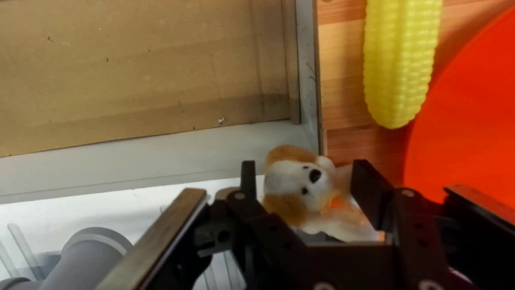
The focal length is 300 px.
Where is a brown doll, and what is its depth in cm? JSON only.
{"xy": [314, 197], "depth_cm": 16.5}
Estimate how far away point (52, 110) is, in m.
0.277
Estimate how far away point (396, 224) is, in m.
0.099
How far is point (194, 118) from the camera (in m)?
0.283
